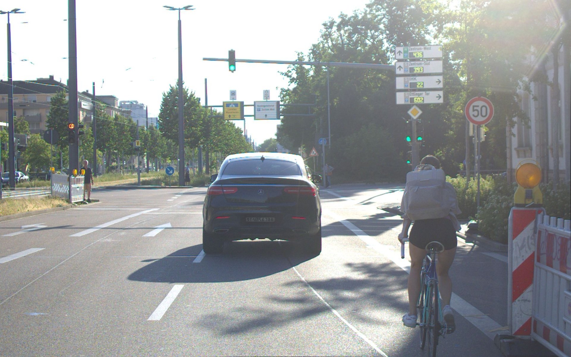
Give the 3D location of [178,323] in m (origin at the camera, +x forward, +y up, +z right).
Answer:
(9.88, -1.43, -1.02)

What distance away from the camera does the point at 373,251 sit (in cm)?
1829

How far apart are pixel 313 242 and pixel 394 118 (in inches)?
2397

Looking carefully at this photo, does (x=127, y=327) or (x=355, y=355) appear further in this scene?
(x=127, y=327)

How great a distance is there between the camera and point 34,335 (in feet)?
29.6

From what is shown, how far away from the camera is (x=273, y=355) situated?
27.0ft

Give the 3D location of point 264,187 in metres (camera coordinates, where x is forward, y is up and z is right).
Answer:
(16.07, -0.20, -0.30)

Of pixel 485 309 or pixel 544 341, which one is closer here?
pixel 544 341

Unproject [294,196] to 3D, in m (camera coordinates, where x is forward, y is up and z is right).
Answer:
(16.25, -0.34, 0.17)

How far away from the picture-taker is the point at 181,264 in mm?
15632

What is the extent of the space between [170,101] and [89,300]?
65.5 metres

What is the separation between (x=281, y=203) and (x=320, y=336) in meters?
7.11

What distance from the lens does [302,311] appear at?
419 inches

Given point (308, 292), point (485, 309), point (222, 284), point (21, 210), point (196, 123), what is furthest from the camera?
point (196, 123)

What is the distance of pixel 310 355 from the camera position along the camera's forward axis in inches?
322

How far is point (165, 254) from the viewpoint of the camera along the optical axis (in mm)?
17314

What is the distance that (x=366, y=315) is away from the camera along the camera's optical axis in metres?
10.4

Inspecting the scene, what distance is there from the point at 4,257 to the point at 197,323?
7.68 metres

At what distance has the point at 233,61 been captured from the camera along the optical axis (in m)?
39.8

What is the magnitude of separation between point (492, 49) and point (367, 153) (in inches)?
1879

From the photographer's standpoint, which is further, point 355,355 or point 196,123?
point 196,123

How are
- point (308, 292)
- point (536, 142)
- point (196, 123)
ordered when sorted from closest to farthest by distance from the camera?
point (308, 292), point (536, 142), point (196, 123)

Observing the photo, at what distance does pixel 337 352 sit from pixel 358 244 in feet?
37.6
